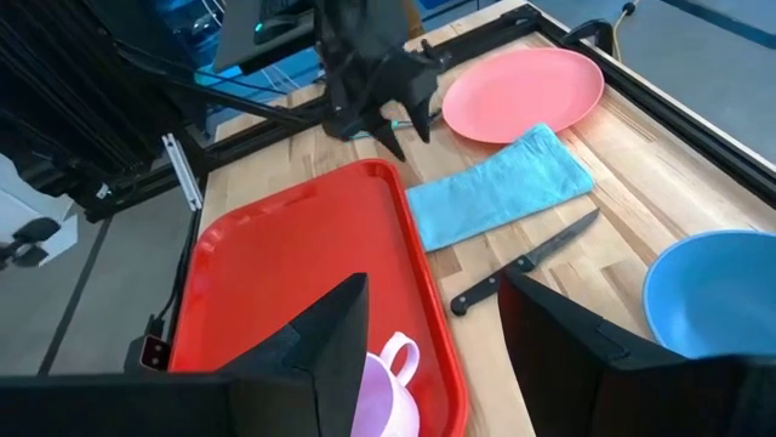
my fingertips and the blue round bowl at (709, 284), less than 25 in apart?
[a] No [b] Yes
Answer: b
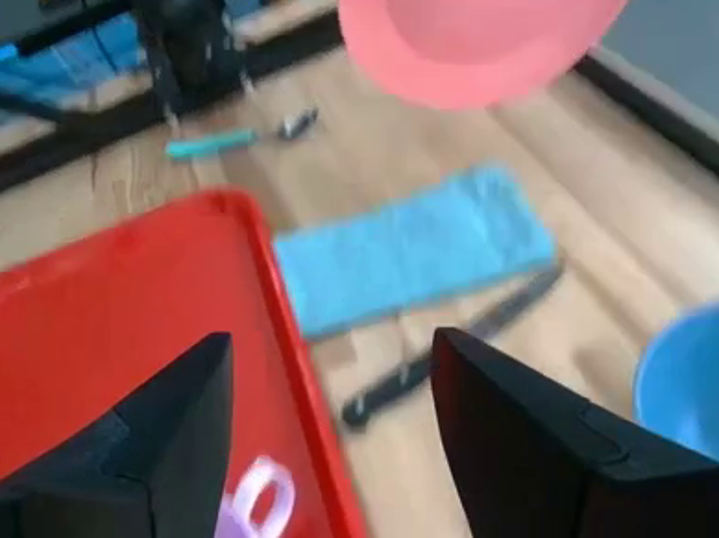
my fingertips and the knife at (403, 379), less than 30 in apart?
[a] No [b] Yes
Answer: b
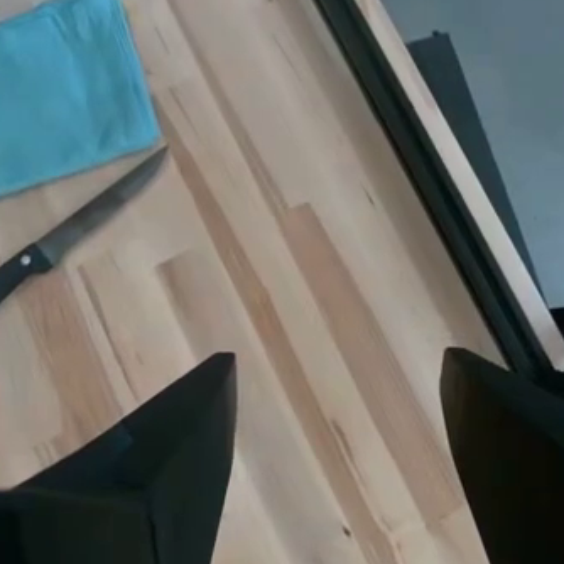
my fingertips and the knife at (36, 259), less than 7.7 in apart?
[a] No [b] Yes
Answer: a
